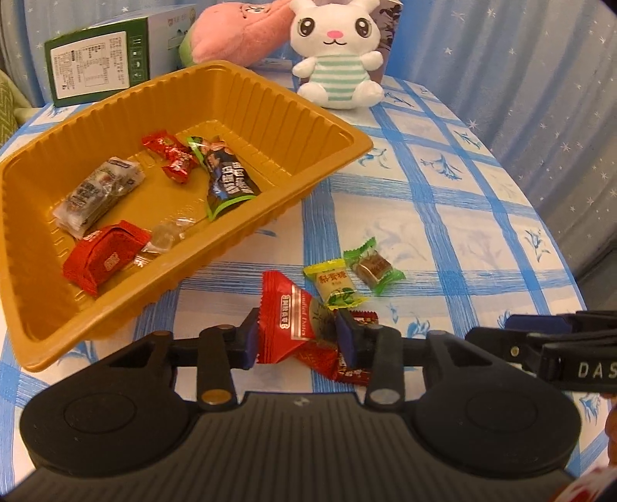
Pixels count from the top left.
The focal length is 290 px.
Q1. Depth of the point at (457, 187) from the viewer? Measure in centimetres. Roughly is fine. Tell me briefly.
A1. In camera coordinates, the point at (457, 187) has a depth of 31 cm.

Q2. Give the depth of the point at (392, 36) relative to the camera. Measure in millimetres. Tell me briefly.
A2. From where the picture was taken, the point at (392, 36) is about 347 mm away.

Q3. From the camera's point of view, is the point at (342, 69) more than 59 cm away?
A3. No

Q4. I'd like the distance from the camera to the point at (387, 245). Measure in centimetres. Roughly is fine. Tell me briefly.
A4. The range from the camera to the point at (387, 245) is 24 cm.

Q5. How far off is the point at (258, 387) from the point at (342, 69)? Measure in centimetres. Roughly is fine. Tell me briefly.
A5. Taking depth into account, the point at (342, 69) and the point at (258, 387) are 36 cm apart.

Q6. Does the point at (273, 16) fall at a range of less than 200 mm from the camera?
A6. No

